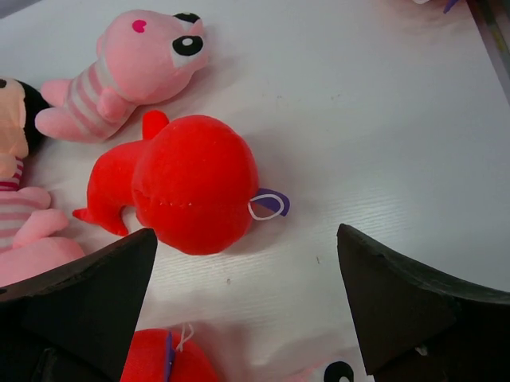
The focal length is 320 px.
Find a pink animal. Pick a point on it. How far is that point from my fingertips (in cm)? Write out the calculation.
Where the fingertips would meet: pixel (245, 234), depth ≈ 14.9 cm
Pink animal: pixel (151, 52), depth ≈ 30.0 cm
Ahead = object depth − fingertip depth = 30.0 − 14.9 = 15.1 cm
Right of the fingertips ≈ -9.5 cm
Down from the fingertips ≈ -15.5 cm
Total distance = √(ahead² + right² + down²) = √(15.1² + (-9.5)² + (-15.5)²) = 23.6 cm
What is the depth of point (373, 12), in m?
0.329
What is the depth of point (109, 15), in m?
0.432
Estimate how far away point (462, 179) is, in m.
0.277
